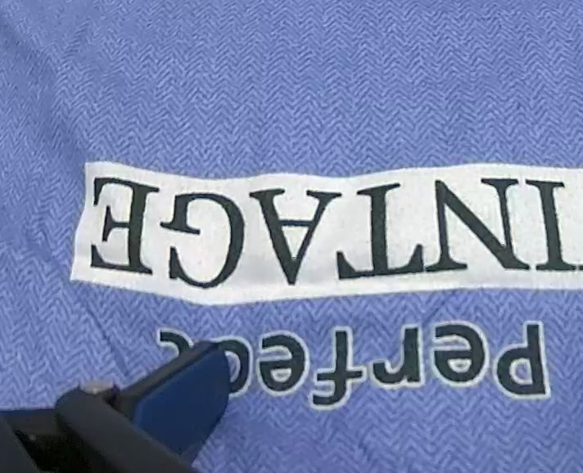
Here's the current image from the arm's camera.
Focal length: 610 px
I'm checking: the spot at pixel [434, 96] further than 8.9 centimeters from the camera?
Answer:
yep
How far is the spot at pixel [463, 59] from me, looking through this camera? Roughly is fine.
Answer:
Somewhere near 17 centimeters.
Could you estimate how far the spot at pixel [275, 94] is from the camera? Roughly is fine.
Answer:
It's roughly 17 centimeters from the lens.
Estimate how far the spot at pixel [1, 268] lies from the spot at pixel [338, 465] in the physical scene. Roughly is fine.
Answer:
About 10 centimeters apart.
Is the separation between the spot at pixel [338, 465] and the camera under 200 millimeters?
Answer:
yep
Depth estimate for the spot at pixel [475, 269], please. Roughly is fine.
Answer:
About 14 centimeters.
